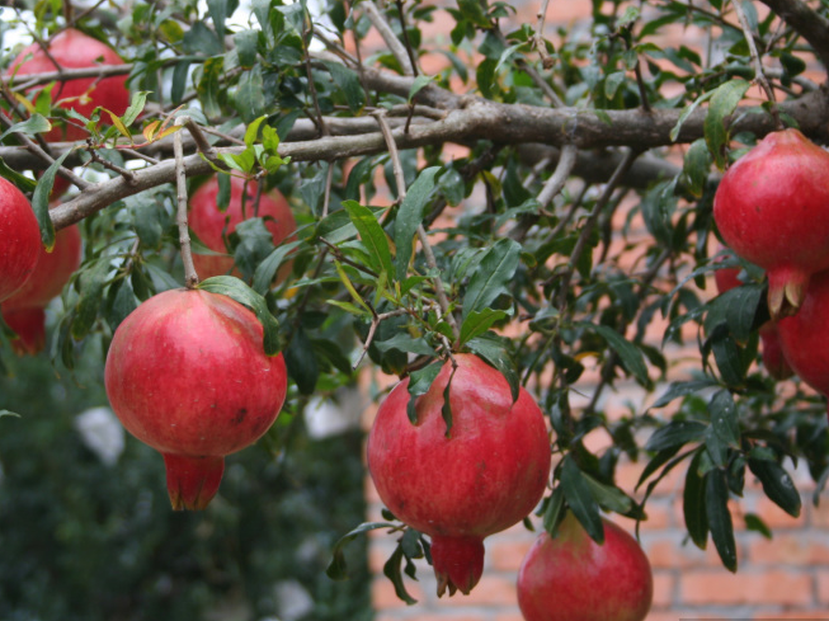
the pomegranate stem at (183,213), width
Answer:
0.4 cm
How long is the pomegranate stem at (183,213) in reality?
[1] 24.2 cm
[2] 16.2 cm
[3] 10.8 cm
[4] 7.2 cm
Answer:
[4] 7.2 cm
Whats the length of the green leaf at (413,216)
[1] 10.1 cm
[2] 5.4 cm
Answer:
[2] 5.4 cm
